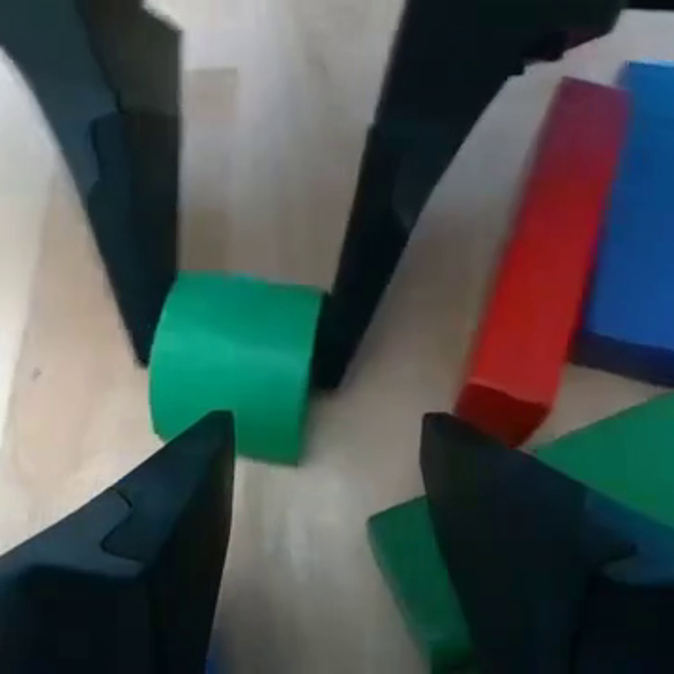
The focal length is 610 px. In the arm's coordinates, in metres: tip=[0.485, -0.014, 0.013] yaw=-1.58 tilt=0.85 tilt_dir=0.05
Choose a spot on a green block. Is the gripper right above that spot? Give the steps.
Green block: pixel (233, 347)
Where the gripper would land: (328, 470)
Offset right in the picture ≈ -0.017 m
Offset up in the picture ≈ 0.019 m
Picture right, in the arm's axes = (cos(yaw), sin(yaw)) = (cos(-1.58), sin(-1.58)) = (-0.009, -1.000)
Picture up, in the arm's axes = (-sin(yaw), cos(yaw)) = (1.000, -0.009)
Move = offset right × picture right + offset up × picture up = -0.017 × (-0.009, -1.000) + 0.019 × (1.000, -0.009) = (0.019, 0.017) m
New position = tip + move = (0.485, -0.014) + (0.019, 0.017) = (0.504, 0.003) m
Distance to move = √(0.019² + 0.017²) = 0.025 m
Lined up (within 0.02 m)? 0.025 ≥ 0.02, so no
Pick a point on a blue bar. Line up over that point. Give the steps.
Blue bar: pixel (652, 324)
Where the gripper would land: (328, 470)
Offset right in the picture ≈ 0.062 m
Offset up in the picture ≈ 0.022 m
Picture right, in the arm's axes = (cos(yaw), sin(yaw)) = (cos(-1.58), sin(-1.58)) = (-0.009, -1.000)
Picture up, in the arm's axes = (-sin(yaw), cos(yaw)) = (1.000, -0.009)
Move = offset right × picture right + offset up × picture up = 0.062 × (-0.009, -1.000) + 0.022 × (1.000, -0.009) = (0.021, -0.062) m
New position = tip + move = (0.485, -0.014) + (0.021, -0.062) = (0.506, -0.076) m
Distance to move = √(0.021² + (-0.062)²) = 0.065 m
Lined up before moving (within 0.02 m)? 0.065 ≥ 0.02, so no
